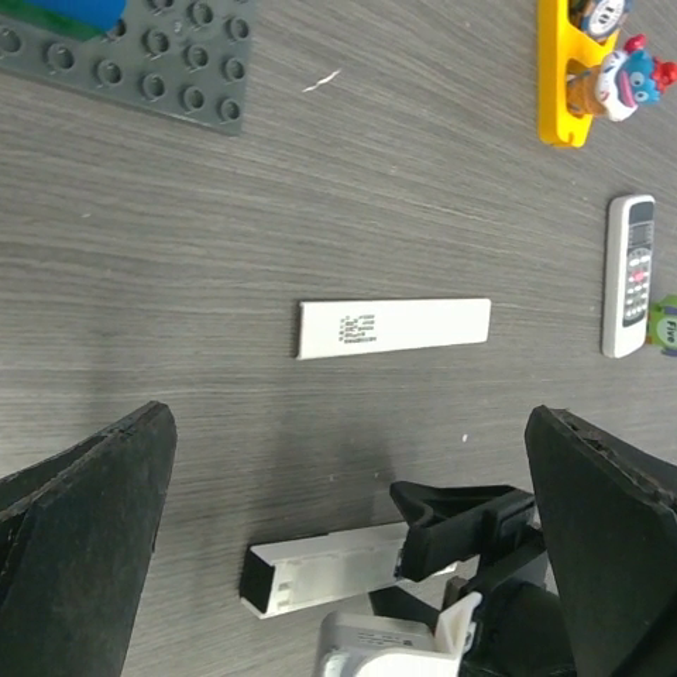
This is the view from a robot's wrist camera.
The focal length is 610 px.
Determine how far the end effector tips are from the yellow holder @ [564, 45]. Round it. 0.34 metres
